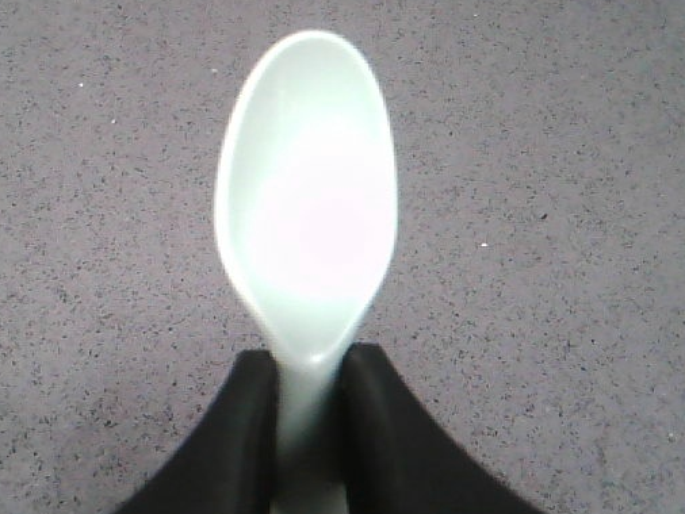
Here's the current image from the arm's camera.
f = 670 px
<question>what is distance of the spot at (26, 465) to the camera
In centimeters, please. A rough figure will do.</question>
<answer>about 35 centimeters</answer>
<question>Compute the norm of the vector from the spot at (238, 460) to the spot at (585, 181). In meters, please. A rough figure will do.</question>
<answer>about 0.47 meters</answer>
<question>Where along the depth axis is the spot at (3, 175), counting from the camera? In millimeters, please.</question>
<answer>about 417 millimeters</answer>
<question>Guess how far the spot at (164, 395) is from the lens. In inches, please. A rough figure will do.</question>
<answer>about 15 inches</answer>
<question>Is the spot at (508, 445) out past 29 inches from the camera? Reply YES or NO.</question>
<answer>NO</answer>
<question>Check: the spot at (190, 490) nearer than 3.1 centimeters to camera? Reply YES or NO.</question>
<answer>NO</answer>
